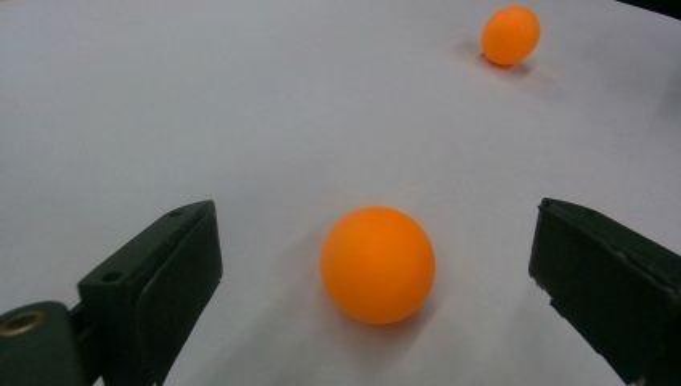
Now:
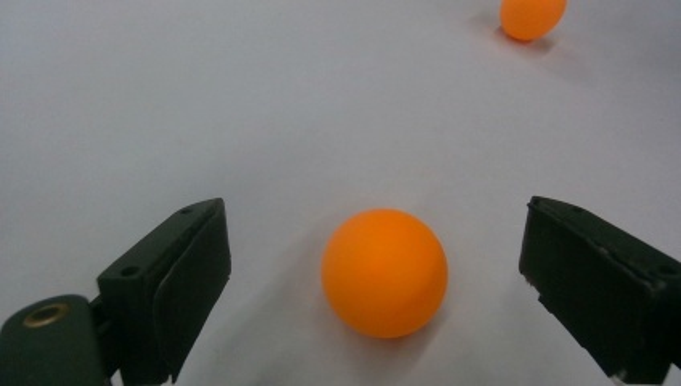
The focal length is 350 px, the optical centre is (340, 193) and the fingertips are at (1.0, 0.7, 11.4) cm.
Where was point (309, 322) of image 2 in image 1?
[309, 313]
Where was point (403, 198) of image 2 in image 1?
[395, 203]
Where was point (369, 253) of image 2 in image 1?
[363, 245]
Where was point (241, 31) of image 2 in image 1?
[241, 51]
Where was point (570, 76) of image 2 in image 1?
[548, 97]
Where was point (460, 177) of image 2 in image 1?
[448, 184]
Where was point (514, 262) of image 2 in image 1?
[518, 265]
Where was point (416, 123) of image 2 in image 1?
[407, 136]
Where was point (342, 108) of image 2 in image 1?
[336, 122]
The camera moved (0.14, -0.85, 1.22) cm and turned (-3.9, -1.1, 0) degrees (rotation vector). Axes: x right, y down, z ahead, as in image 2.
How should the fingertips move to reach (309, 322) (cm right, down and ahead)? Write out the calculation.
In image 1: (309, 313)
Lens distortion: small
Corrected for the turn = (309, 313) rotated by (3.9, 1.1, 0) degrees = (316, 287)
Disparity in y = 287 − 322 = -35 px
Pixels from centre = 287 − 193 = 94 px
Depth = (focal length × move down − pixels from centre × move ahead) / disparity = (350 × (-0.85) − 94 × 1.22) / (-35) = (-297.5 − 114.68) / (-35) = -412.18 / (-35) = 11.8 cm
Right of the camera = (x − centre x) × depth / focal length = (309 − 340) × 11.8 / 350 = -1.0 cm
Down from the camera = (y − centre y) × depth / focal length = (322 − 193) × 11.8 / 350 = 4.3 cm
From the fingertips = (right, down, depth) − fingertips = (-1.0, 4.3, 11.8) − (1.0, 0.7, 11.4) = (-2.0, 3.6, 0.4) cm
Between the fingers? no
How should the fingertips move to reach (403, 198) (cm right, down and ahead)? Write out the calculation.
In image 1: (395, 203)
Lens distortion: small
Corrected for the turn = (395, 203) rotated by (3.9, 1.1, 0) degrees = (402, 179)
Disparity in y = 179 − 198 = -19 px
Pixels from centre = 179 − 193 = -14 px
Depth = (focal length × move down − pixels from centre × move ahead) / disparity = (350 × (-0.85) − (-14) × 1.22) / (-19) = (-297.5 − (-17.08)) / (-19) = -280.42 / (-19) = 14.8 cm
Right of the camera = (x − centre x) × depth / focal length = (403 − 340) × 14.8 / 350 = 2.7 cm
Down from the camera = (y − centre y) × depth / focal length = (198 − 193) × 14.8 / 350 = 0.2 cm
From the fingertips = (right, down, depth) − fingertips = (2.7, 0.2, 14.8) − (1.0, 0.7, 11.4) = (1.7, -0.5, 3.4) cm
Between the fingers? no
